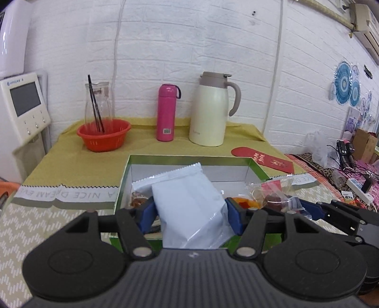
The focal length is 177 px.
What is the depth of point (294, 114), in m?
0.816
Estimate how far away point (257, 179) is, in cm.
37.2
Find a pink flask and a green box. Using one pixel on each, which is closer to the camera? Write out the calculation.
Pink flask: pixel (166, 112), depth ≈ 57.8 cm
Green box: pixel (258, 167), depth ≈ 37.4 cm
Compare the depths: 37.4 < 57.8
Answer: green box
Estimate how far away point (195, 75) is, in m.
0.617
